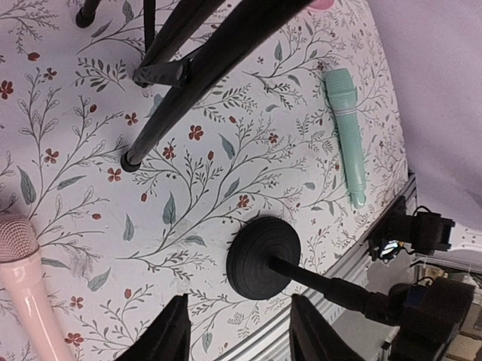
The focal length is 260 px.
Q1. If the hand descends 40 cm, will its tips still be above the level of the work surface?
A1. No.

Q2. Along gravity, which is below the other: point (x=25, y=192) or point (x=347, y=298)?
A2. It's point (x=25, y=192).

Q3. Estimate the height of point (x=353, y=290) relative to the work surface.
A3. It's 13.8 cm up.

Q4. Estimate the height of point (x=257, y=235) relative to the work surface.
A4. Its height is 1.7 cm.

